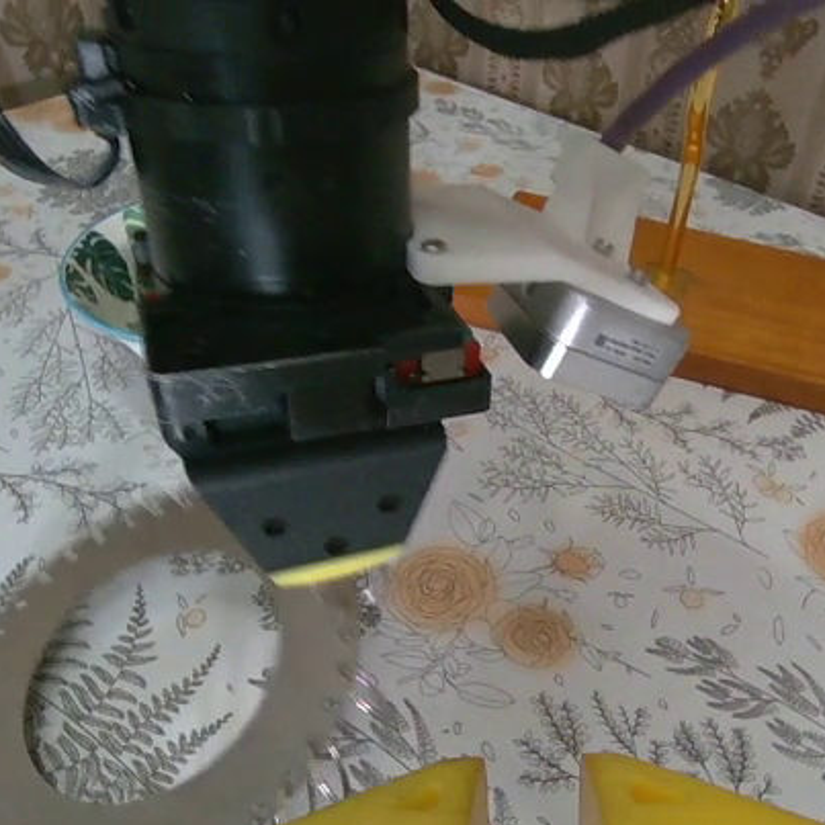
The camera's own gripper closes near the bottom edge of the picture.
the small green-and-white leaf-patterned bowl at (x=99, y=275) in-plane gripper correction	19.2 cm to the left / 0.8 cm up
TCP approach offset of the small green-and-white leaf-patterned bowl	29.9 cm
